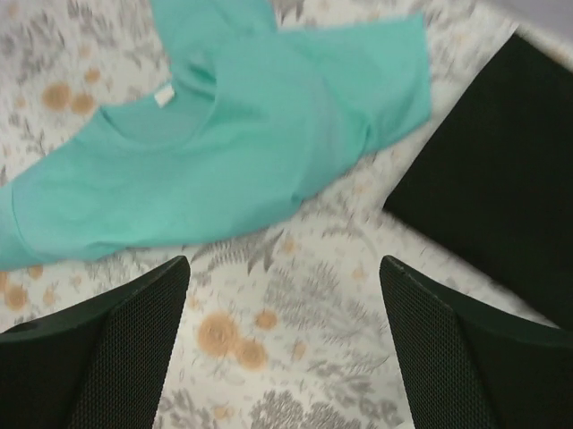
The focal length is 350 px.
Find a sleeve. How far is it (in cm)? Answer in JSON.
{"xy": [188, 24], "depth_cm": 41.7}
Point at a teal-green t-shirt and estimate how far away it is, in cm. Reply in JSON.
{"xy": [271, 112], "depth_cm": 36.0}
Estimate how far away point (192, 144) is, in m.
0.397
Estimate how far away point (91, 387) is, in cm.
7.7
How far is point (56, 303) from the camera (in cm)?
40.4
